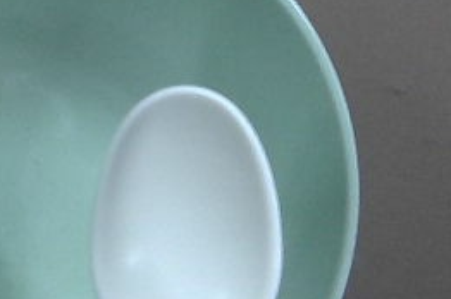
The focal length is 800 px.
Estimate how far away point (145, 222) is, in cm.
14.7
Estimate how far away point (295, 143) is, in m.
0.195
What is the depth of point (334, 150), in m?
0.189
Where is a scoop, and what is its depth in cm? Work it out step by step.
Position in the image: (188, 241)
Edges: (97, 285), (278, 285)
Size in the image = 278 - 97 = 181 px
Real size ≈ 3.3 cm
Distance from the camera = focal length * real size / size in the image = 800 * 3.3 / 181 = 14.6 cm
